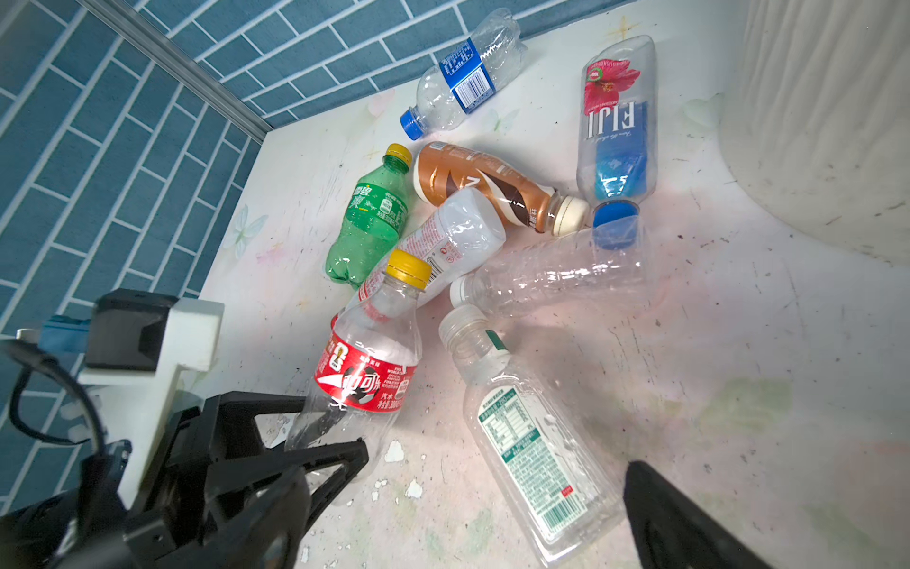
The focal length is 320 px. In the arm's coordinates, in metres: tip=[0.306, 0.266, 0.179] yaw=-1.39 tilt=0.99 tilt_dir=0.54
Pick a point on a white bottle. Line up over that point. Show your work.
White bottle: at (564, 496)
Where the gripper would land: (549, 468)
Error right in the image ≈ 0.006 m
Error up in the image ≈ -0.012 m
Image right, in the arm's axes = (cos(yaw), sin(yaw)) = (cos(-1.39), sin(-1.39)) = (0.180, -0.984)
Image up, in the arm's axes = (-sin(yaw), cos(yaw)) = (0.984, 0.180)
Move = error right × image right + error up × image up = 0.006 × (0.180, -0.984) + (-0.012) × (0.984, 0.180) = (-0.011, -0.008) m
Target = tip + move = (0.306, 0.266) + (-0.011, -0.008) = (0.295, 0.258) m
Length of the move = √((-0.011)² + (-0.008)²) = 0.014 m
Lined up already (within 0.02 m)? 0.014 < 0.02, so yes
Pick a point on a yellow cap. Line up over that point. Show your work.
Yellow cap: at (409, 269)
Where the gripper would land: (549, 468)
Error right in the image ≈ -0.067 m
Error up in the image ≈ 0.112 m
Image right, in the arm's axes = (cos(yaw), sin(yaw)) = (cos(-1.39), sin(-1.39)) = (0.180, -0.984)
Image up, in the arm's axes = (-sin(yaw), cos(yaw)) = (0.984, 0.180)
Move = error right × image right + error up × image up = -0.067 × (0.180, -0.984) + 0.112 × (0.984, 0.180) = (0.098, 0.086) m
Target = tip + move = (0.306, 0.266) + (0.098, 0.086) = (0.404, 0.352) m
Length of the move = √(0.098² + 0.086²) = 0.130 m
Lined up already (within 0.02 m)? 0.130 ≥ 0.02, so no
